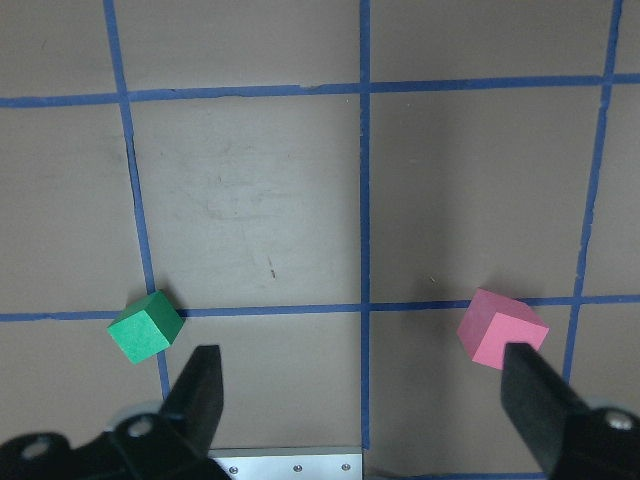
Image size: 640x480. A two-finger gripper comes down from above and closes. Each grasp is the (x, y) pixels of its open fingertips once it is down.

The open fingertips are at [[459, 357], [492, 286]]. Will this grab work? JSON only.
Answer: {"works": true}

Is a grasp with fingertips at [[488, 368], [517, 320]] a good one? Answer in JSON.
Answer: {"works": false, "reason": "finger_hits_object"}

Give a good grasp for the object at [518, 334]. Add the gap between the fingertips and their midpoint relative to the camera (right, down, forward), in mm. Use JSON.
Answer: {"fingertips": [[464, 353], [536, 307]], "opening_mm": 90, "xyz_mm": [184, 99, 503]}

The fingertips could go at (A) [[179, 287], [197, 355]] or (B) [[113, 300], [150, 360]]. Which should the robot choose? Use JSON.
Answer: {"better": "B", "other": "slips"}

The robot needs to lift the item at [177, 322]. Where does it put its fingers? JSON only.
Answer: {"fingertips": [[123, 291], [175, 352]]}

